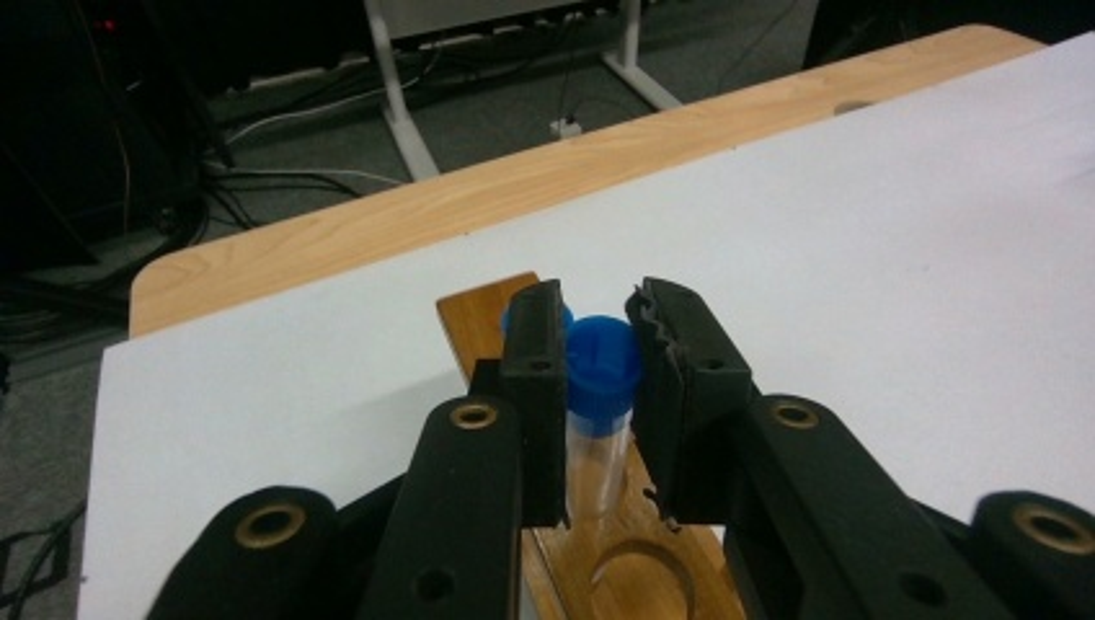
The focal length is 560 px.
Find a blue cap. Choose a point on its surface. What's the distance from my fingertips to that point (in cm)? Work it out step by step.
Where the fingertips would meet: pixel (595, 348), depth: about 11.4 cm
Blue cap: pixel (603, 347), depth: about 9.6 cm
Forward = object depth - fingertip depth = 9.6 - 11.4 = -1.8 cm
Right of the fingertips: about 0.0 cm
Down from the fingertips: about -0.1 cm
Straight-line distance = sqrt(forward^2 + right^2 + down^2) = sqrt((-1.8)^2 + 0.0^2 + (-0.1)^2) = 1.8 cm
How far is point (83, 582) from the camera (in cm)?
21.1
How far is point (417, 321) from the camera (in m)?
0.295
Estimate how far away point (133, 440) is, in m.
0.253
